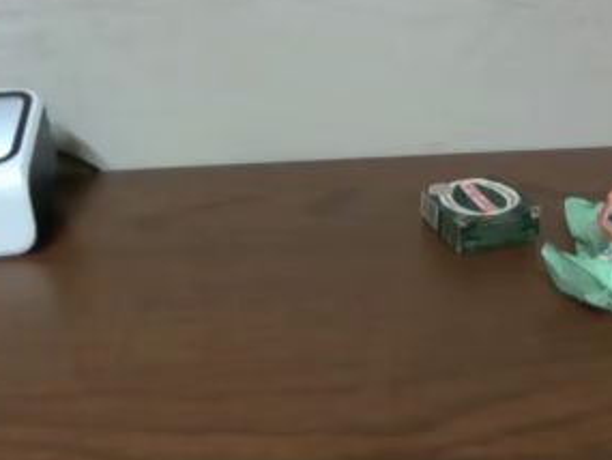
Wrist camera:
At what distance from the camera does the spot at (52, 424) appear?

Roughly 13.8 inches.

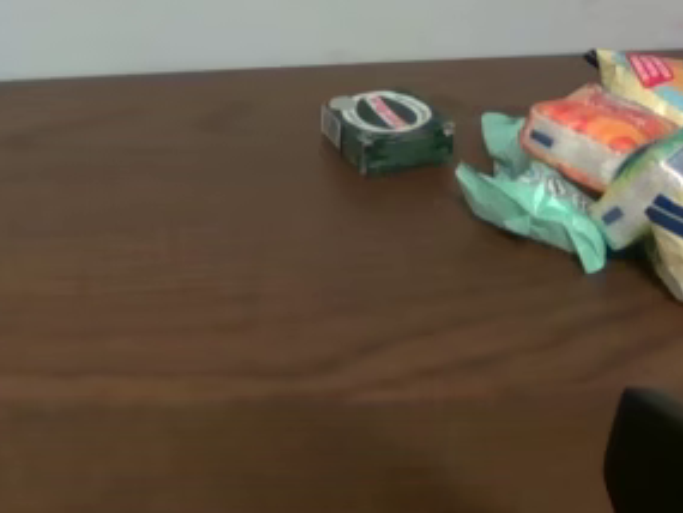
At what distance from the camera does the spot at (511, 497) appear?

Roughly 12.0 inches.

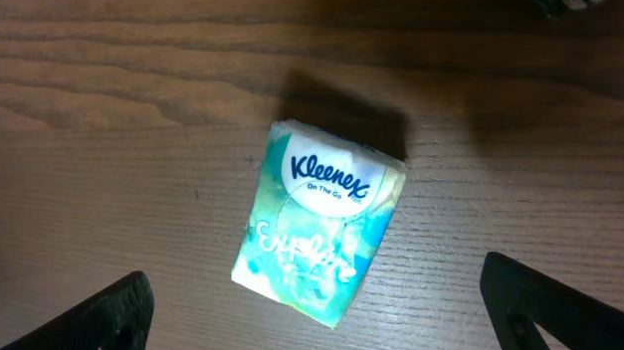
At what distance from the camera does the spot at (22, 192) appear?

Roughly 8.0 inches.

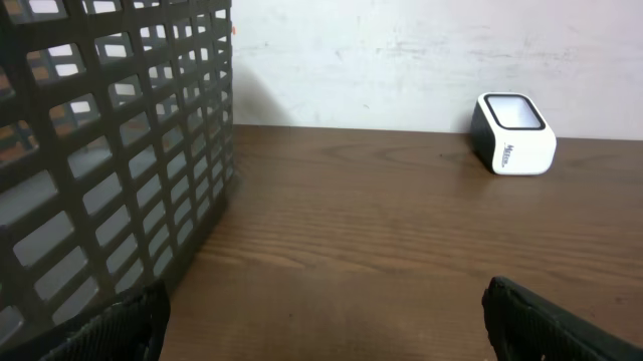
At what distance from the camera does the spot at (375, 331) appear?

Roughly 10.4 inches.

